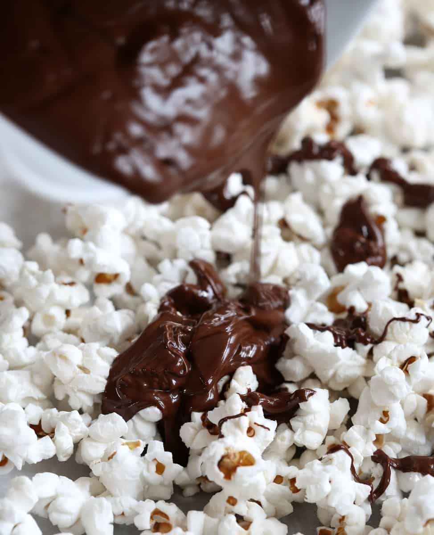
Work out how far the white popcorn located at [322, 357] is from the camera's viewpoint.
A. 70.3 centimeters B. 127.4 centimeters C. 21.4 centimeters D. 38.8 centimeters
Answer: D. 38.8 centimeters
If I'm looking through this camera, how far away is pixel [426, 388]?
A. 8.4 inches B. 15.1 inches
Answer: B. 15.1 inches
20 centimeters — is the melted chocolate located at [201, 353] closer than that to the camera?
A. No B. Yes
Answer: A. No
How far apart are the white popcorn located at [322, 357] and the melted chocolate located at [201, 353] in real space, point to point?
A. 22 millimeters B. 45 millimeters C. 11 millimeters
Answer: B. 45 millimeters
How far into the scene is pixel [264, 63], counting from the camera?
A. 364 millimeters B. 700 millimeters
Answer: A. 364 millimeters
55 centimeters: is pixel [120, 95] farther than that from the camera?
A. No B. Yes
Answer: A. No
